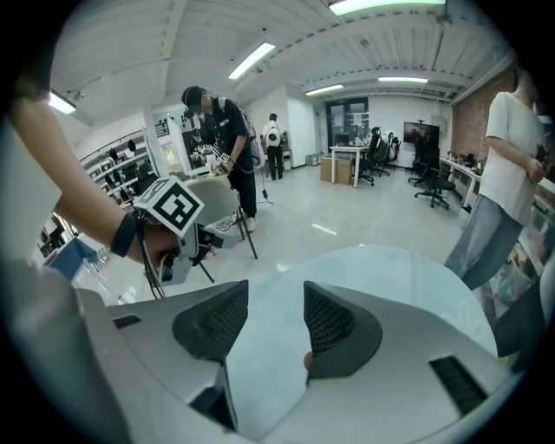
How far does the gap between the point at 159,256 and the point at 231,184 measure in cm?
133.7

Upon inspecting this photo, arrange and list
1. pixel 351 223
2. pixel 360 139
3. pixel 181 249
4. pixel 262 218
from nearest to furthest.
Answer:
1. pixel 181 249
2. pixel 351 223
3. pixel 262 218
4. pixel 360 139

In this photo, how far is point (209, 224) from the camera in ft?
2.328

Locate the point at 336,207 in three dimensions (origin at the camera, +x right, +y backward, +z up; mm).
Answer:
(829, -1747, 145)

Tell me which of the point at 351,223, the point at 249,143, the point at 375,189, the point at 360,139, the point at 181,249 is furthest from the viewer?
the point at 360,139

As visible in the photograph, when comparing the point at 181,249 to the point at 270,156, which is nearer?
the point at 181,249

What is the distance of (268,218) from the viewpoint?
1733mm

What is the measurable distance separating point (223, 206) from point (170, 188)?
0.613m

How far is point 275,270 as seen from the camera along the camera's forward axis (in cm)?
101.5

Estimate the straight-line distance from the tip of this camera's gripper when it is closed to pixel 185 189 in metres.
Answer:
0.170

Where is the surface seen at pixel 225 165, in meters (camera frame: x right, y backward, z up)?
(-0.444, -1.045, 0.457)

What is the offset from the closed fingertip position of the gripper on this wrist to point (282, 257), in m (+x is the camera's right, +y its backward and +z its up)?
(0.052, -1.021, -0.294)

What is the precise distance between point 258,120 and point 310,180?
3.302 meters

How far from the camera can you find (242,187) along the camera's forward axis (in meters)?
1.368

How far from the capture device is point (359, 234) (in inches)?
47.92

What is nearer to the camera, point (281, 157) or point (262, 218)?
point (262, 218)

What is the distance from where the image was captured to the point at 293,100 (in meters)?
3.296

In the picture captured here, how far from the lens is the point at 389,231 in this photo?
116.1cm

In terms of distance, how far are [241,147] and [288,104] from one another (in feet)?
11.907

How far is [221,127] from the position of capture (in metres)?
0.984

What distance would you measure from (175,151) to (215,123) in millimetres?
5814

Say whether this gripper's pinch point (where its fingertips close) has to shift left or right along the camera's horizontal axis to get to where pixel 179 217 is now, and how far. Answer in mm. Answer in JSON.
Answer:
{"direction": "left", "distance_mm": 127}

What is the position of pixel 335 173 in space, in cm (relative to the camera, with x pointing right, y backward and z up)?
(120.9, -252.1, 92.1)

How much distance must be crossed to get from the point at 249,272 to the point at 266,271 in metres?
0.146

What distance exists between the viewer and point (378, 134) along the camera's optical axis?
5.985ft

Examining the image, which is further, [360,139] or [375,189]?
[360,139]

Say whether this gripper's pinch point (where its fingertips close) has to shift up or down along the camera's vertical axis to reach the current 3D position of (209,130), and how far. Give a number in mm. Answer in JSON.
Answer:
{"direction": "up", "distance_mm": 905}
